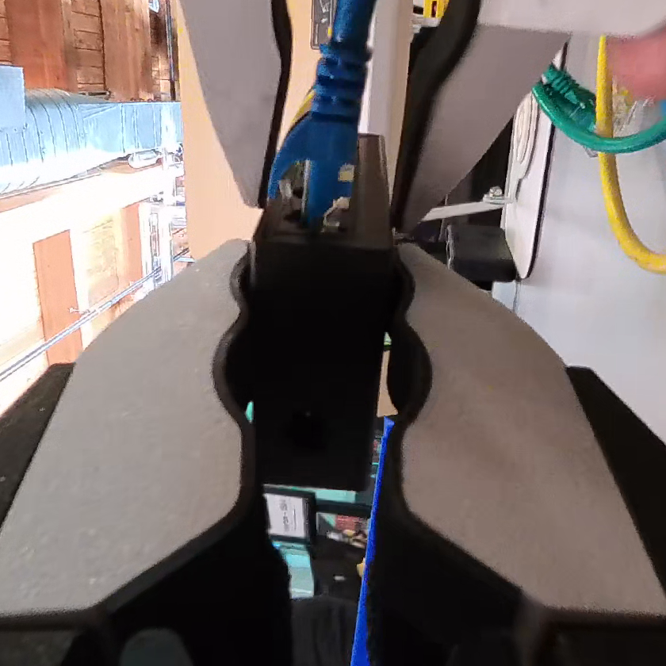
Pixel 593,243 further away than pixel 488,26?
(A) No (B) Yes
(B)
Pixel 293,583 — depth?
(A) 107.5 centimeters (B) 162.1 centimeters (C) 244.4 centimeters
(C)
Tell me the distance from the viewpoint to pixel 252,63.
(A) 18.0 centimeters (B) 9.8 centimeters (C) 32.9 centimeters
(B)
I want to know how far pixel 253,630 is from pixel 293,583.
(A) 843.8 centimeters (B) 246.1 centimeters (C) 371.1 centimeters (D) 559.6 centimeters
(B)
